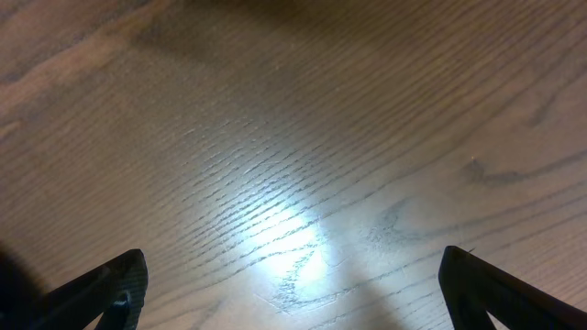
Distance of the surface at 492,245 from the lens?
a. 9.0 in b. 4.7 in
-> a.
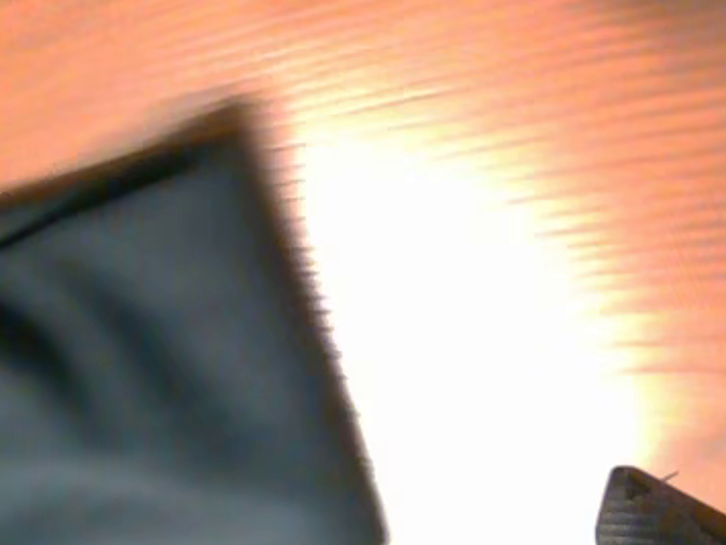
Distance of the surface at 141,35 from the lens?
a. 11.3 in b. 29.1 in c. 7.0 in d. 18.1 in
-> c.
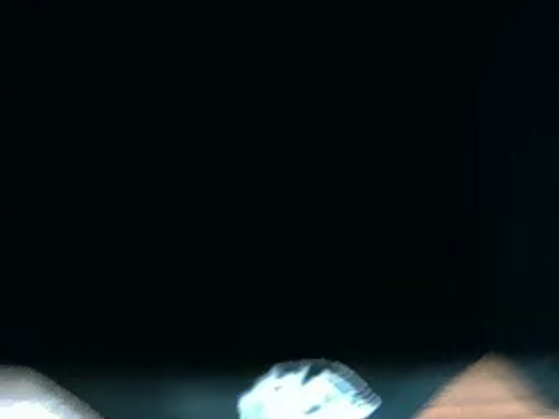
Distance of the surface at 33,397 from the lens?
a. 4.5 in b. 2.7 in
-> a.
